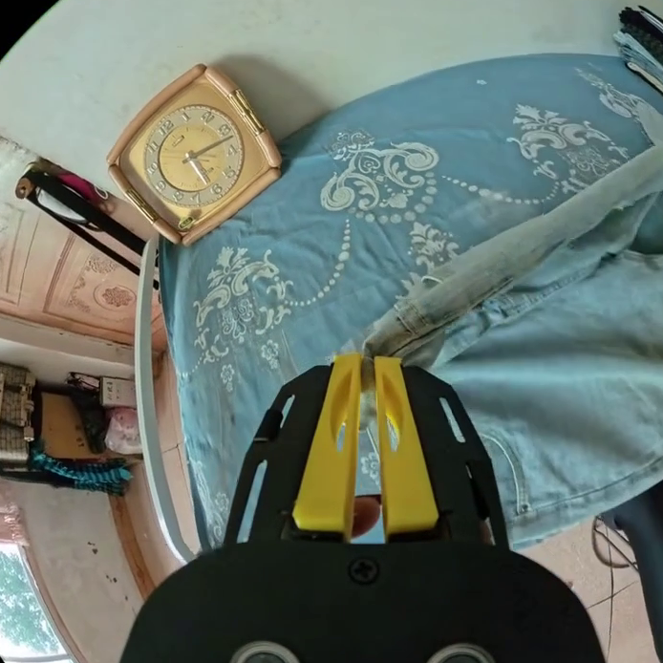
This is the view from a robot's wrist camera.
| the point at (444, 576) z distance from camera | 0.037 meters |
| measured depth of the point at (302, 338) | 0.568 meters |
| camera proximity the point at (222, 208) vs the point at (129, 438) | The point at (222, 208) |
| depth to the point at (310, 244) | 0.632 meters |
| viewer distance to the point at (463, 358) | 0.393 meters |
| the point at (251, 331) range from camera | 0.641 meters |
